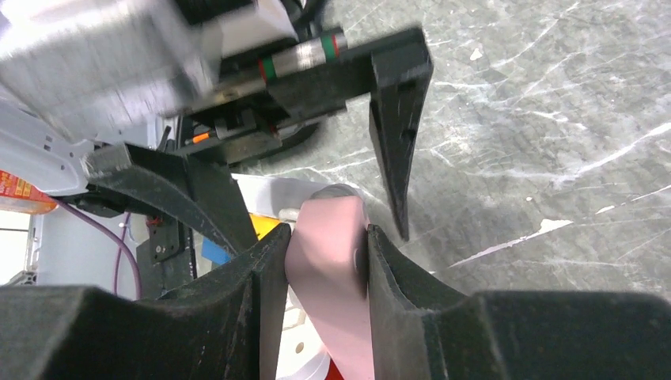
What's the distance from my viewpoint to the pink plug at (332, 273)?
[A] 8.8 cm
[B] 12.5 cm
B
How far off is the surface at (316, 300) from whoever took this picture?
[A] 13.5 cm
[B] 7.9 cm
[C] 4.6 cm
A
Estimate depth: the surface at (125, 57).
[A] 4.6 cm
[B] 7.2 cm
B
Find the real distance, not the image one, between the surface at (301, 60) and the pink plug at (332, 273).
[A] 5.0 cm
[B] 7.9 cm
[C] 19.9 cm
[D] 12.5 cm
B
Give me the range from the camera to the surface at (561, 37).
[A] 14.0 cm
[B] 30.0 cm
B
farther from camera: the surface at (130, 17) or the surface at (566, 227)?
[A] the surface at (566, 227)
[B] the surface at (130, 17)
A
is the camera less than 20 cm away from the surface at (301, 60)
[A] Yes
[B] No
A
